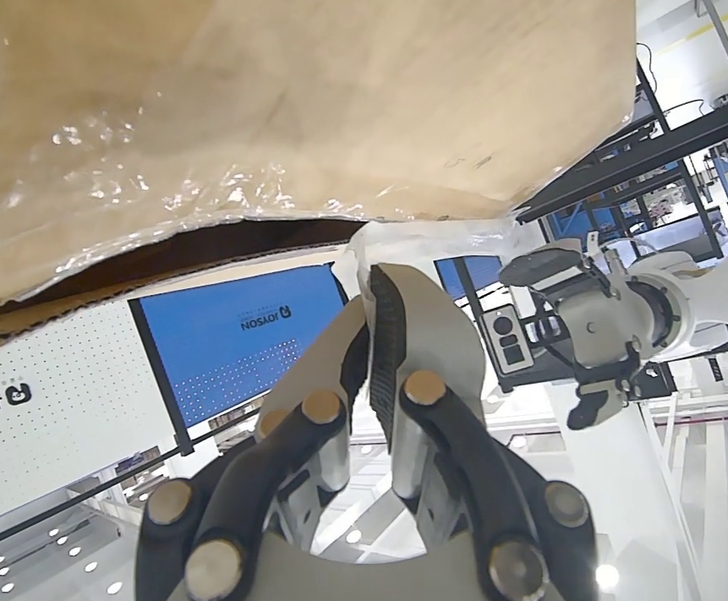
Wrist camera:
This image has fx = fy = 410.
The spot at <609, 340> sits 29.9 cm from the camera.
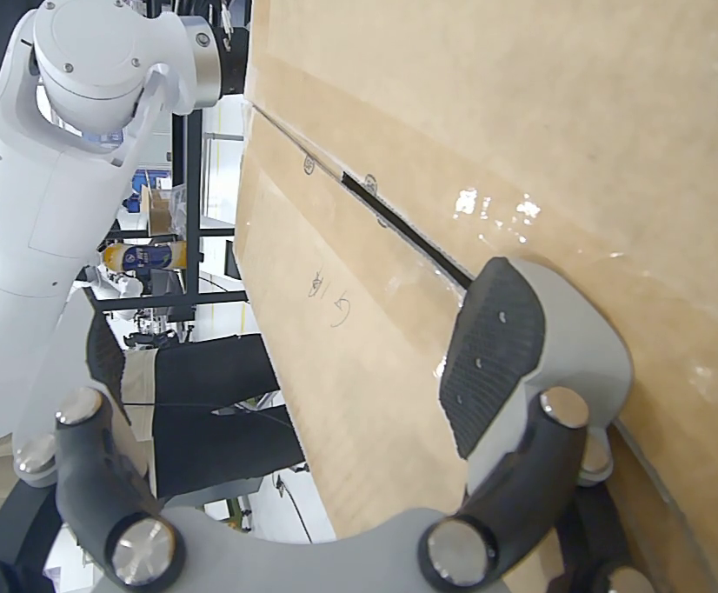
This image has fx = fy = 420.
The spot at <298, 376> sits 21.0 cm from the camera.
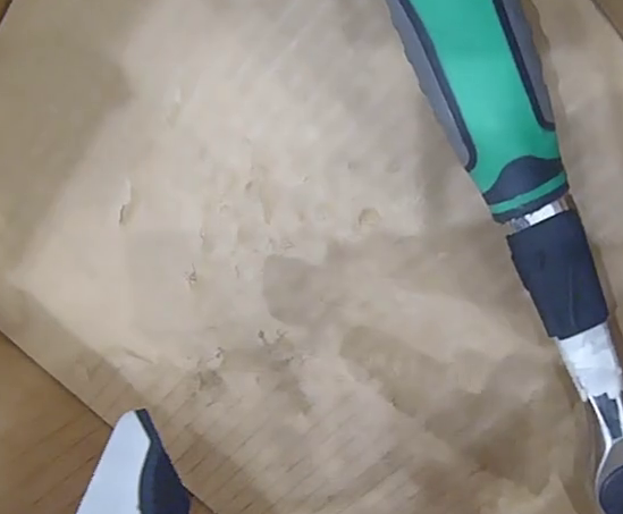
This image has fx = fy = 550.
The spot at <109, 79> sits 19.1 cm from the camera.
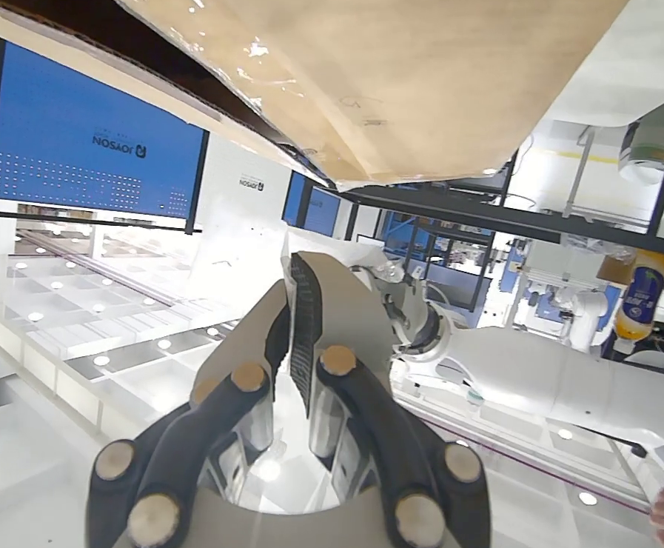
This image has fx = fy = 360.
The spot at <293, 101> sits 14.6 cm from the camera.
